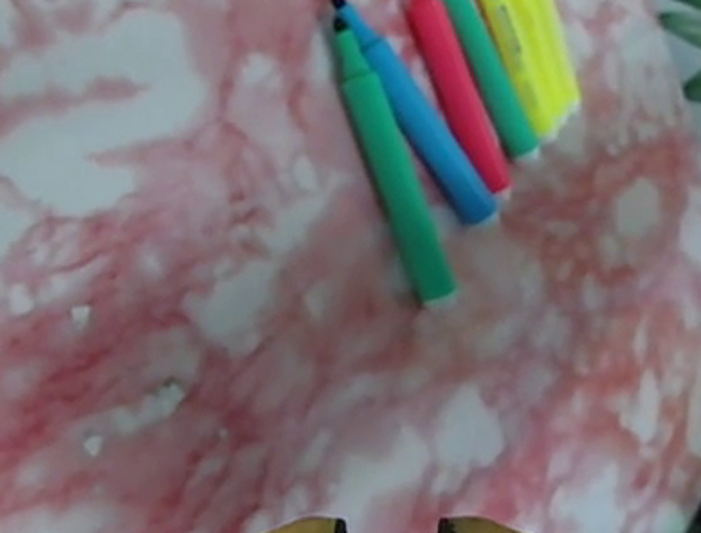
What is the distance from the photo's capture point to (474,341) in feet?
1.107

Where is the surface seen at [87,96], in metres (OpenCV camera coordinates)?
(-0.081, -0.050, 0.219)

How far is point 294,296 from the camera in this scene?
0.268 meters

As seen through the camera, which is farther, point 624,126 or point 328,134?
point 624,126

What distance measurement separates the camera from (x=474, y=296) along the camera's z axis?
0.341 metres

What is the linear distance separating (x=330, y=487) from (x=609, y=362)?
226 millimetres

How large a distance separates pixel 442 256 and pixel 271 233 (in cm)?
7.8

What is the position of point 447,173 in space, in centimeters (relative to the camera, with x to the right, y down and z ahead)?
(4.1, -3.9, 32.4)

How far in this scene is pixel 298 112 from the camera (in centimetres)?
28.0

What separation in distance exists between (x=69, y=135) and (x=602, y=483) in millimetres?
337

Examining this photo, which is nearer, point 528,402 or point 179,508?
point 179,508

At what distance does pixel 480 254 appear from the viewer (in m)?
0.349

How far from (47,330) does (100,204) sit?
0.042 metres

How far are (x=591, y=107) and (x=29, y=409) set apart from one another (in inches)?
15.14

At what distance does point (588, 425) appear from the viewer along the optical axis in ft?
1.310

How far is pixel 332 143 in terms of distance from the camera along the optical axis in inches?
11.48

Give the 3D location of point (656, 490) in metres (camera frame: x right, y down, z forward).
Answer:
(0.196, 0.152, 0.456)

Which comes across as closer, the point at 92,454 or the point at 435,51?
the point at 92,454

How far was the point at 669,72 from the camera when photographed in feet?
1.904

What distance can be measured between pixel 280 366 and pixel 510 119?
0.180m

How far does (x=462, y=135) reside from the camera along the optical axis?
1.113 ft

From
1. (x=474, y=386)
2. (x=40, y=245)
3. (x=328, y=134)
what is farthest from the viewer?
(x=474, y=386)

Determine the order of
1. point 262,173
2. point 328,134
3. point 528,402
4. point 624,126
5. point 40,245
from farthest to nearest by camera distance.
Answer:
1. point 624,126
2. point 528,402
3. point 328,134
4. point 262,173
5. point 40,245
